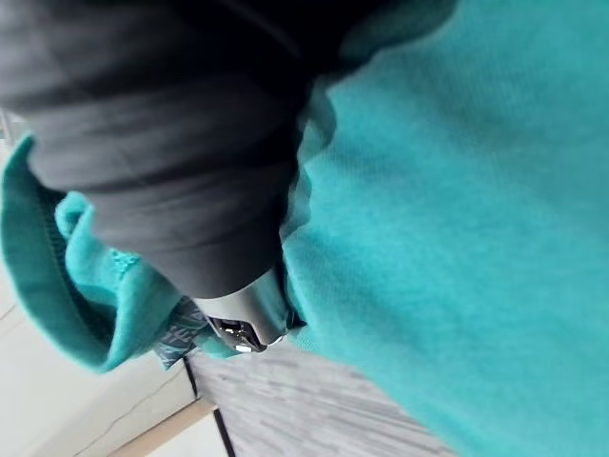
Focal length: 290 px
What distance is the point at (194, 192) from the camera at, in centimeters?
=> Approx. 7.2 centimeters.
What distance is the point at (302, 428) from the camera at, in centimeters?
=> Approx. 132.3 centimeters.
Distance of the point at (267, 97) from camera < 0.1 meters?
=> Yes.
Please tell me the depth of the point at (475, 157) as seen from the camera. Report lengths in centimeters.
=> Approx. 6.2 centimeters.
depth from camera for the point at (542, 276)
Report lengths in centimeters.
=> Approx. 7.8 centimeters.
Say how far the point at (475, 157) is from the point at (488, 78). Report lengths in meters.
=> Approx. 0.015 meters.
